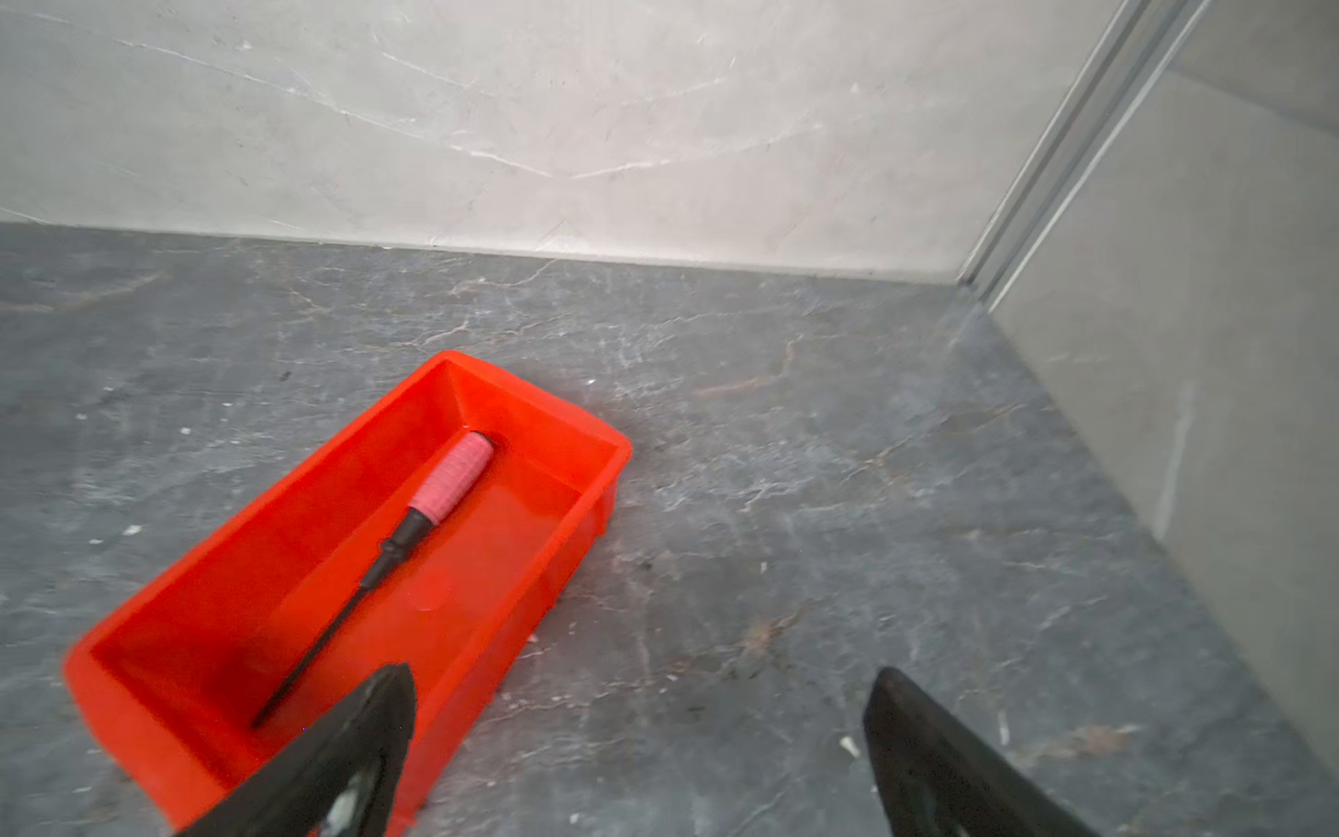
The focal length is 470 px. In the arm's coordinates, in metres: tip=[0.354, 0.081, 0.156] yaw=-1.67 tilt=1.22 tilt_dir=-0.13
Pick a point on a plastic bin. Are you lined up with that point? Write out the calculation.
Plastic bin: pixel (174, 672)
Where the gripper would land if it went straight down: (622, 790)
Error right in the image ≈ -0.189 m
Error up in the image ≈ 0.035 m
Image right, in the arm's axes = (cos(yaw), sin(yaw)) = (cos(-1.67), sin(-1.67)) = (-0.099, -0.995)
Image up, in the arm's axes = (-sin(yaw), cos(yaw)) = (0.995, -0.099)
Move = error right × image right + error up × image up = -0.189 × (-0.099, -0.995) + 0.035 × (0.995, -0.099) = (0.054, 0.185) m
Target = tip + move = (0.354, 0.081) + (0.054, 0.185) = (0.408, 0.266) m
Distance to move = √(0.054² + 0.185²) = 0.193 m
Lined up (within 0.02 m)? 0.193 ≥ 0.02, so no
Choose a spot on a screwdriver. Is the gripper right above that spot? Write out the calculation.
Screwdriver: pixel (467, 457)
Where the gripper would land if it went straight down: (622, 790)
Error right in the image ≈ -0.096 m
Error up in the image ≈ 0.145 m
Image right, in the arm's axes = (cos(yaw), sin(yaw)) = (cos(-1.67), sin(-1.67)) = (-0.099, -0.995)
Image up, in the arm's axes = (-sin(yaw), cos(yaw)) = (0.995, -0.099)
Move = error right × image right + error up × image up = -0.096 × (-0.099, -0.995) + 0.145 × (0.995, -0.099) = (0.154, 0.081) m
Target = tip + move = (0.354, 0.081) + (0.154, 0.081) = (0.508, 0.162) m
Distance to move = √(0.154² + 0.081²) = 0.174 m
Lined up (within 0.02 m)? 0.174 ≥ 0.02, so no
